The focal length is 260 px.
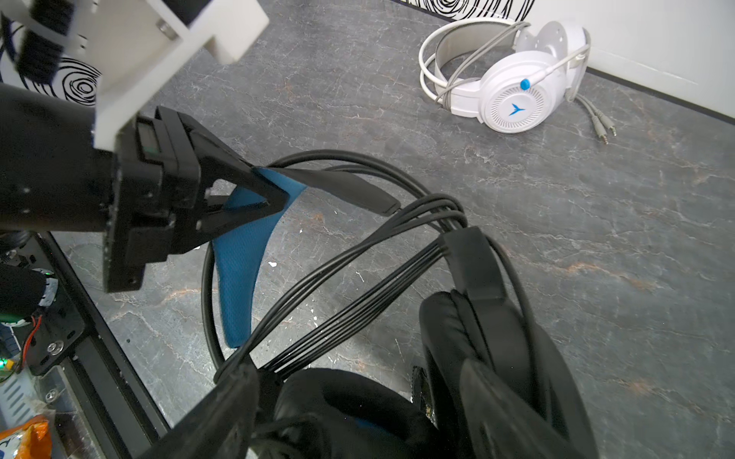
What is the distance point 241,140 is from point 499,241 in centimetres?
41.1

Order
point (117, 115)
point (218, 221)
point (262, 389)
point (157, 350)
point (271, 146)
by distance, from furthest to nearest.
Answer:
point (271, 146)
point (157, 350)
point (218, 221)
point (262, 389)
point (117, 115)

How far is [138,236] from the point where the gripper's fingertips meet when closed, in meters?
0.107

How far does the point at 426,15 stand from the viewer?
1.638ft

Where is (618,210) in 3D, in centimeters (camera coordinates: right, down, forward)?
(31.6, -2.0, 31.3)

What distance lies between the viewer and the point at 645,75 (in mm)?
392

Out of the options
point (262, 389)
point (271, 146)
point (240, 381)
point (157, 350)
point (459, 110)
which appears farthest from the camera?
point (271, 146)

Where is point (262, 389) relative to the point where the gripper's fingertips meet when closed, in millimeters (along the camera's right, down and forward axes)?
(-53, 35, 50)

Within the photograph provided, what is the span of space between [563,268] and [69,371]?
0.597 m

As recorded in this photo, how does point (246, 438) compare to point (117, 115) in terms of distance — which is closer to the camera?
point (246, 438)

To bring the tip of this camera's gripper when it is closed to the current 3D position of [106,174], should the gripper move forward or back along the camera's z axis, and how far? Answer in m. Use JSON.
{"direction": "forward", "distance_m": 0.020}

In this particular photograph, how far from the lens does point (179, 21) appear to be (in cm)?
10.2

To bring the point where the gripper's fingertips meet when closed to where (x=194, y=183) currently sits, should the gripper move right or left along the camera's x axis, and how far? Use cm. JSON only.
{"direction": "left", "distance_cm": 7.3}

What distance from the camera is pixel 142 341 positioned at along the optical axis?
31.6 centimetres

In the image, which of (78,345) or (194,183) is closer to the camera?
(194,183)

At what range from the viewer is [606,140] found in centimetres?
35.1

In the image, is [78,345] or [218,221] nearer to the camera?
[218,221]

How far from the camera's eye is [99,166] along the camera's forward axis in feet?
0.370

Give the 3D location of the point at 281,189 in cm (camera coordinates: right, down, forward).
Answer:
(-5.8, -2.7, 19.4)

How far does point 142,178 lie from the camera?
10.3 centimetres

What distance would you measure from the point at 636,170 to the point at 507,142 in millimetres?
156

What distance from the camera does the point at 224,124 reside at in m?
0.443

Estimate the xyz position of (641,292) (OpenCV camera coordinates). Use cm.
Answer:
(30.6, 6.5, 27.7)

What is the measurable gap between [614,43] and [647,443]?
1.620 feet

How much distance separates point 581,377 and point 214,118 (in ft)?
1.993

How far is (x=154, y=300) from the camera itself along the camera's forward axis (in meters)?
0.334

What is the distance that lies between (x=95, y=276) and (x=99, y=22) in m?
0.396
